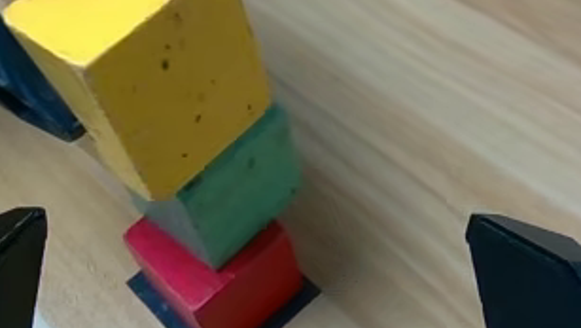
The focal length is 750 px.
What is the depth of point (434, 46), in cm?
31.1
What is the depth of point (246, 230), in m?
0.228
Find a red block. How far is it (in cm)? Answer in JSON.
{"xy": [220, 285], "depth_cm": 22.8}
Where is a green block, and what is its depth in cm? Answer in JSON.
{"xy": [243, 190], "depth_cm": 21.6}
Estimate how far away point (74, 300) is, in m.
0.282
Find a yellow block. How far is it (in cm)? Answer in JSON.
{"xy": [176, 80], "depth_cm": 17.1}
